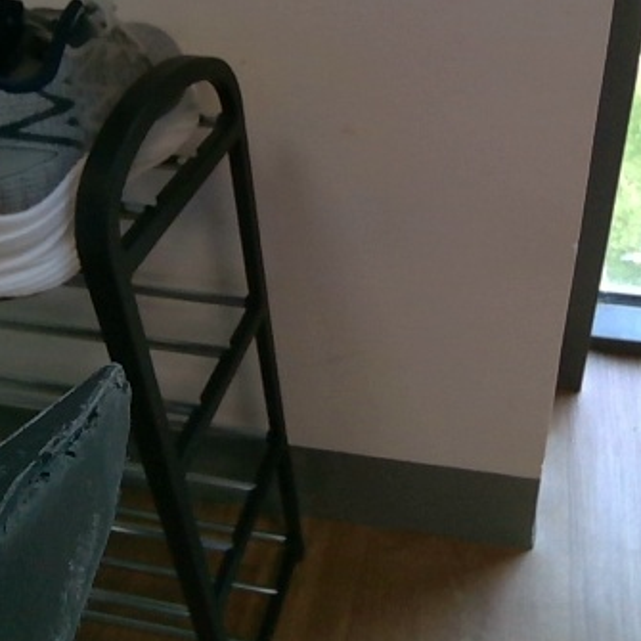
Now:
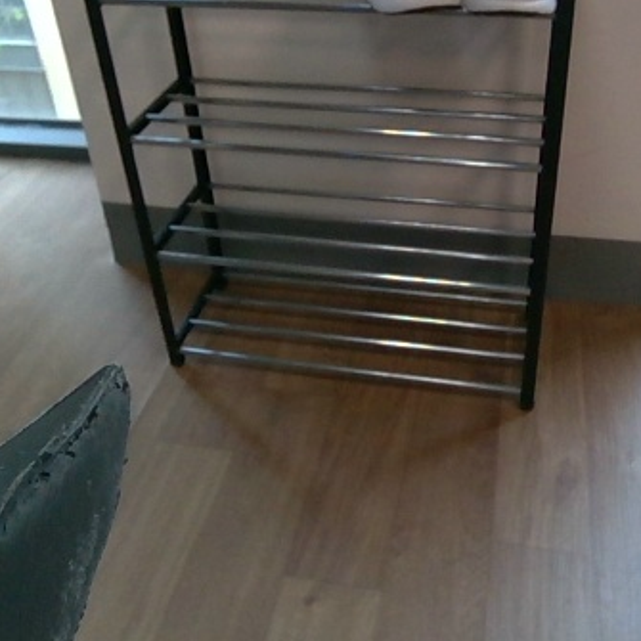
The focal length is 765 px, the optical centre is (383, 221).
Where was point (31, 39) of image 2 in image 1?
hidden
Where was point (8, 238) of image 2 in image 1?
hidden
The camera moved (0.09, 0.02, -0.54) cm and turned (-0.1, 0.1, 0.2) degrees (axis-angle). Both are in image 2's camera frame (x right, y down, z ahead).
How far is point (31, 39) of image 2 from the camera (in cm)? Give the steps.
Match in image 1: hidden, so can't triangulate
Estimated depth ~ 150.4 cm
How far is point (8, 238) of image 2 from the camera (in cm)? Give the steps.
Match in image 1: hidden, so can't triangulate
Estimated depth ~ 132.3 cm
